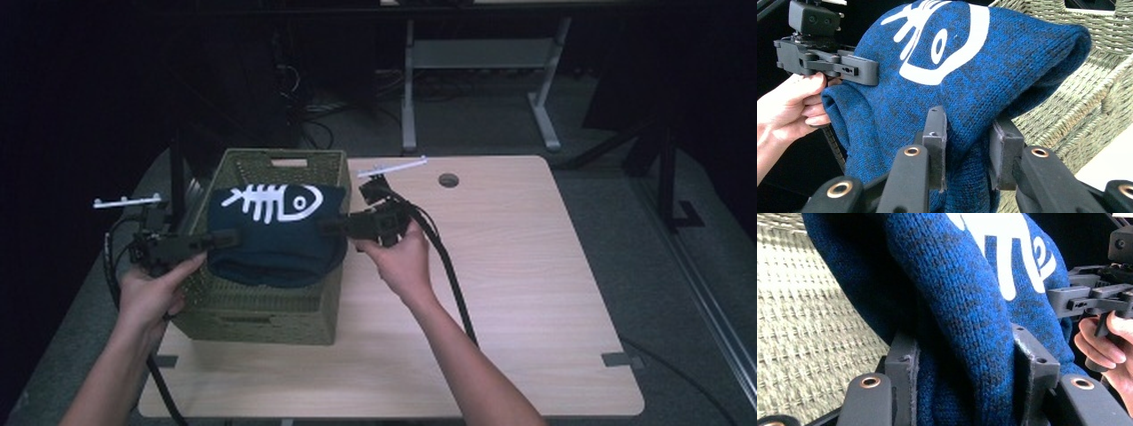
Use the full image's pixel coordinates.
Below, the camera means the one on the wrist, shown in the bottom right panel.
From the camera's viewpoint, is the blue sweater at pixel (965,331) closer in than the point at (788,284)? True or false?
true
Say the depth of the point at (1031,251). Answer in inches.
6.5 in
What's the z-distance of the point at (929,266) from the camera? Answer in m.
0.071 m
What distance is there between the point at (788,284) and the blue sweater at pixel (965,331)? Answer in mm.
301 mm
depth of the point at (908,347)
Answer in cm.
8.3 cm
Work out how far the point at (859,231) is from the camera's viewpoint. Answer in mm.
90 mm
